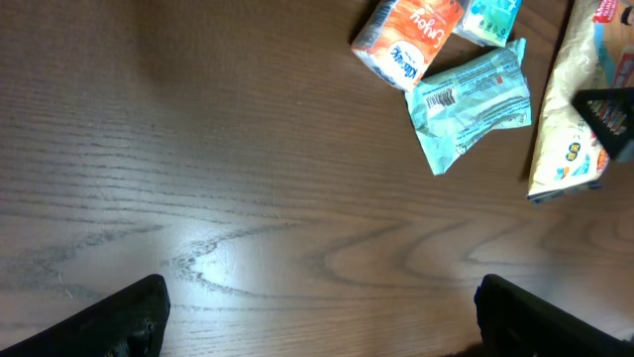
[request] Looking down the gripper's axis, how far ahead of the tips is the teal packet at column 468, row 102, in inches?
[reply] 7.5 inches
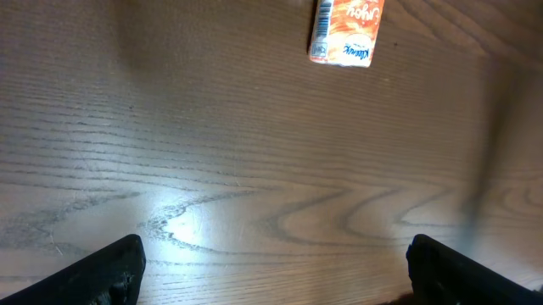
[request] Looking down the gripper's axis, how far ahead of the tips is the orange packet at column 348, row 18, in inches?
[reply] 6.9 inches
